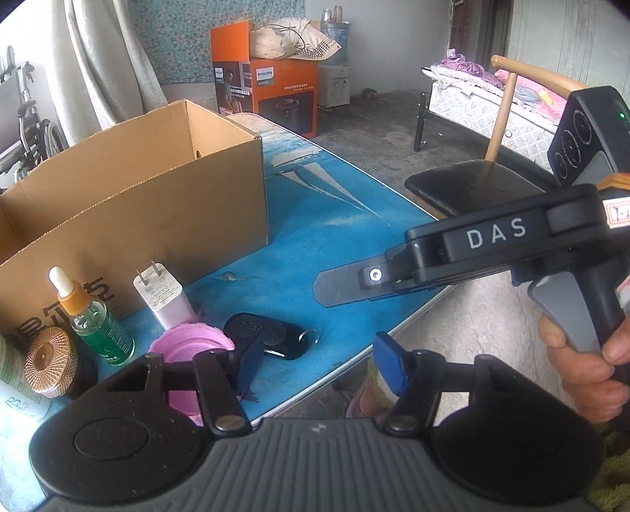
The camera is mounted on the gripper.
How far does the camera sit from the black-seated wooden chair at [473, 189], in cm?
50.9 cm or so.

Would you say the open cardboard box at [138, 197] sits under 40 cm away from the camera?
Yes.

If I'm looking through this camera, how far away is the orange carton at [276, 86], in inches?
49.8 in from the camera.

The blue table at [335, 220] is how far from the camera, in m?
That's 0.329 m.

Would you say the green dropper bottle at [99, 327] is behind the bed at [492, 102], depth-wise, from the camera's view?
No.

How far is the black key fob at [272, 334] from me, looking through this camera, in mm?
Somewhere near 211 mm.

